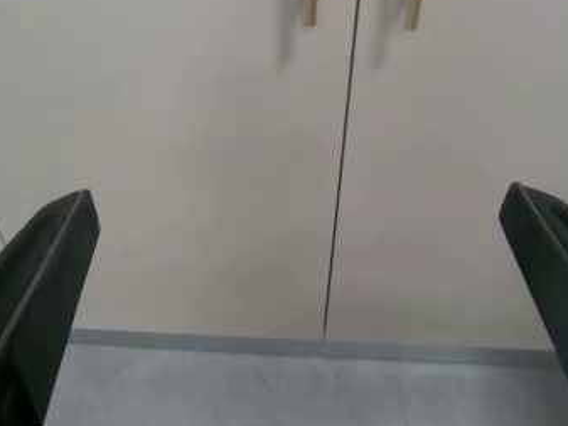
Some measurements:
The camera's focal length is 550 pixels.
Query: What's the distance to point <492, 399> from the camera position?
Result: In camera coordinates, point <492, 399> has a depth of 85.4 centimetres.
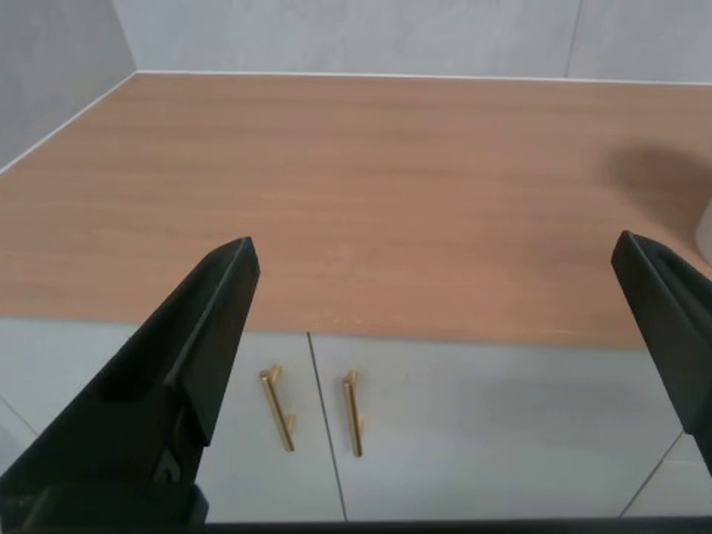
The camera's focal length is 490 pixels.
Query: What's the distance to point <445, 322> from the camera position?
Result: In camera coordinates, point <445, 322> has a depth of 40.9 centimetres.
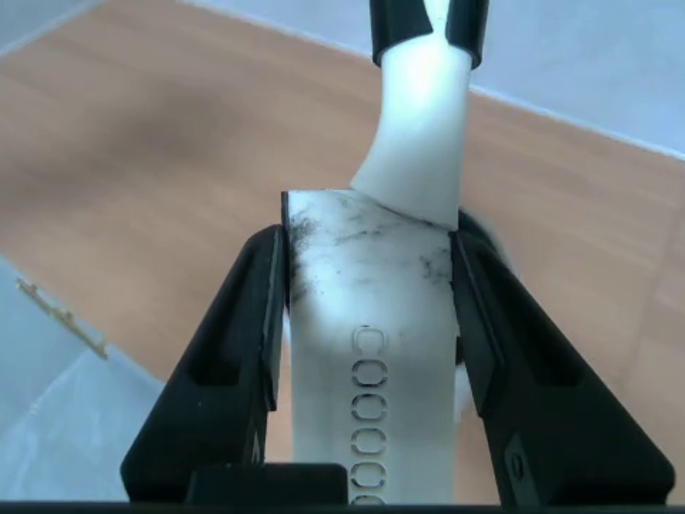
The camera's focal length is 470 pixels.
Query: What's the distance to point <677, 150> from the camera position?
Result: In camera coordinates, point <677, 150> has a depth of 59.3 centimetres.
